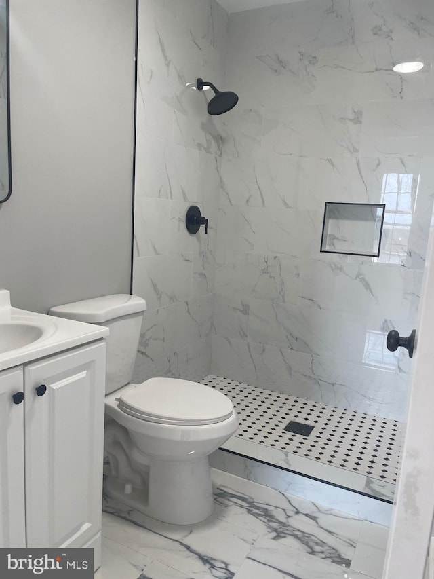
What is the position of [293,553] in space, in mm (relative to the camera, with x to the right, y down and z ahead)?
(285, 976, 1736)

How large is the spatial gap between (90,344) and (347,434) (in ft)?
5.33

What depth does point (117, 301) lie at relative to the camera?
196cm

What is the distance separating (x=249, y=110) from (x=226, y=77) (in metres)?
0.27

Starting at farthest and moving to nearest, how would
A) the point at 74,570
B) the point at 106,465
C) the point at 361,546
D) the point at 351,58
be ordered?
1. the point at 351,58
2. the point at 106,465
3. the point at 361,546
4. the point at 74,570

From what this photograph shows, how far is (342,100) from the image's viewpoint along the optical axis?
2.61 meters

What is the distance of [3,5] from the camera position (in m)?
1.49

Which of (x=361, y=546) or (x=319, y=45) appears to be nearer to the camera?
(x=361, y=546)

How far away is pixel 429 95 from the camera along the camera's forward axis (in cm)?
240

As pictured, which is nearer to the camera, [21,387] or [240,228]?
[21,387]

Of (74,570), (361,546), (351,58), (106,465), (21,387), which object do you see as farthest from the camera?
(351,58)

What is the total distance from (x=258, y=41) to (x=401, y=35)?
81 centimetres

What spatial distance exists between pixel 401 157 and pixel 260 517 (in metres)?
1.92

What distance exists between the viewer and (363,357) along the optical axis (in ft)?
8.92

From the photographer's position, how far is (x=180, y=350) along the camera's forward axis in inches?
111

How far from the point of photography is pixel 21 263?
1.69 metres

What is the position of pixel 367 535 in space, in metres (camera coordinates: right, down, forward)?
(0.59, 0.97, 1.85)

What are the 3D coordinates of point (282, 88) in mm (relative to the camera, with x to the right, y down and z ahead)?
(385, -1180, 2760)

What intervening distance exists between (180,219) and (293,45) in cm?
120

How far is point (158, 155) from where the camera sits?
2.38 metres

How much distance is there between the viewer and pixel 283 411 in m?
2.74

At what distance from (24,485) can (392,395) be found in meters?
2.07

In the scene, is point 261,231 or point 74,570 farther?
point 261,231
